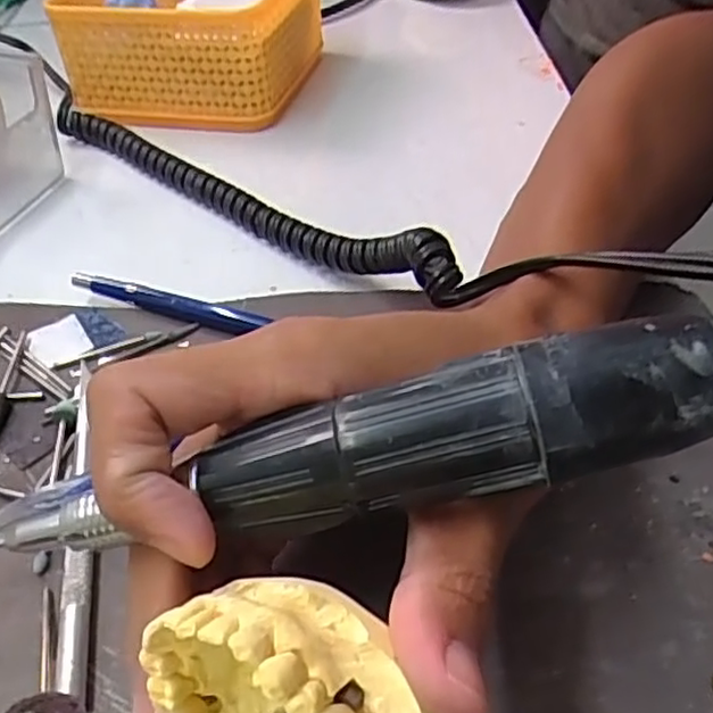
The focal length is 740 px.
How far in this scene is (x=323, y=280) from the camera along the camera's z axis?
1.086 feet

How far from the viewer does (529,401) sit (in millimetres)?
140

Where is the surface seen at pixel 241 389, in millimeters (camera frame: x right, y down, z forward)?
(-25, 7, 159)

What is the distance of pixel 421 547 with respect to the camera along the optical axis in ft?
0.496

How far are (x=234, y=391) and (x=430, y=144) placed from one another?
0.291 m

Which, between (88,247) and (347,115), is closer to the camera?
(88,247)

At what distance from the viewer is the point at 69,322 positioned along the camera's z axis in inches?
11.87

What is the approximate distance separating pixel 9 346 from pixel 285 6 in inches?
10.08

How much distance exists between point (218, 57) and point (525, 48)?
215 mm

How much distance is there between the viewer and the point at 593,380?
0.455 ft

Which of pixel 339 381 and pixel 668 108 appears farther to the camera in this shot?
pixel 668 108

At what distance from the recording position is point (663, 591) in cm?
20.5

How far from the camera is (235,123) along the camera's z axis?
433 mm

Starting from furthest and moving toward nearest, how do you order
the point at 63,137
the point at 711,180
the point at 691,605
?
the point at 63,137, the point at 711,180, the point at 691,605

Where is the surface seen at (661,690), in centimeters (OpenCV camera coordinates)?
(7.7, 8.5, 18.5)

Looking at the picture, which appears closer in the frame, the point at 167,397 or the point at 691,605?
the point at 167,397

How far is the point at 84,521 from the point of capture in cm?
16.4

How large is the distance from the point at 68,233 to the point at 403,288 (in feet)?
0.560

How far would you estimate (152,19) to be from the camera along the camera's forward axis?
405mm

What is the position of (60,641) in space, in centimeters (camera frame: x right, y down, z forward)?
(-8.0, 7.7, 19.3)

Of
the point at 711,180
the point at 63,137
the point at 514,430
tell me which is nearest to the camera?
the point at 514,430

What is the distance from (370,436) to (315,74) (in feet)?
1.292

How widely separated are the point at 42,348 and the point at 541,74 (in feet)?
1.158
